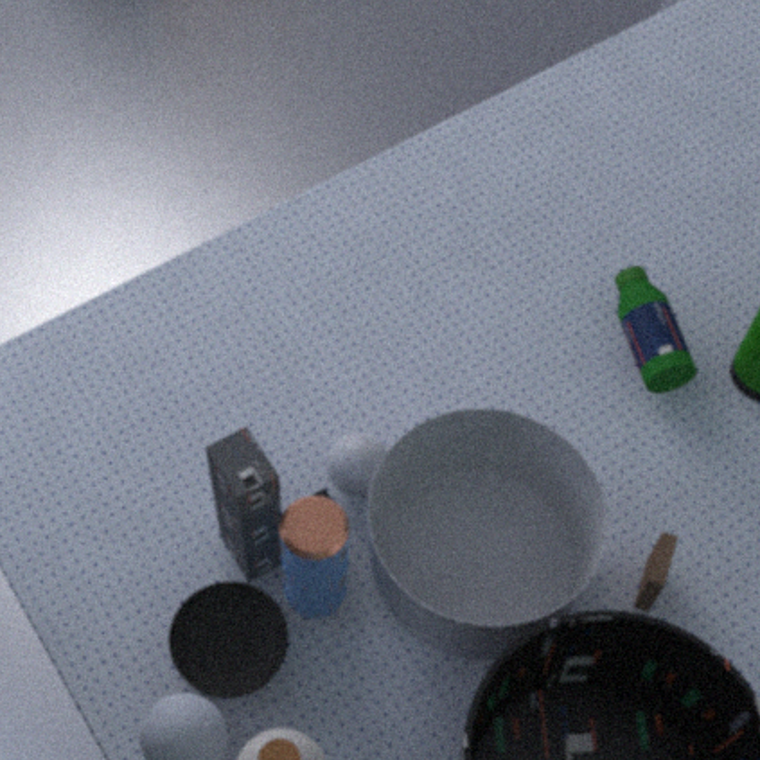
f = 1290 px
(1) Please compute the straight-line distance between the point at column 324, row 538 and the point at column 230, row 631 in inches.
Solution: Around 6.1 inches.
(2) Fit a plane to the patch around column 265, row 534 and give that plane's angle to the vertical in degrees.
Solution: Around 0 degrees.
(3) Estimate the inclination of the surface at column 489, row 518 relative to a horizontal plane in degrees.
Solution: Around 0 degrees.
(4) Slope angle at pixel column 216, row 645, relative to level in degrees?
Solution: Around 0 degrees.
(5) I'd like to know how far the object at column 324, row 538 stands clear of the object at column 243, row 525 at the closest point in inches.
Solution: Around 0.4 inches.
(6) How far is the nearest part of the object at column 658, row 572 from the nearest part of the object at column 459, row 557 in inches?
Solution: Around 1.7 inches.
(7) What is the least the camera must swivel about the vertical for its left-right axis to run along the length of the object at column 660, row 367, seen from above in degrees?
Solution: Around 77 degrees.
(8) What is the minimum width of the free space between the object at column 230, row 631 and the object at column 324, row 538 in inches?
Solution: Around 0.5 inches.
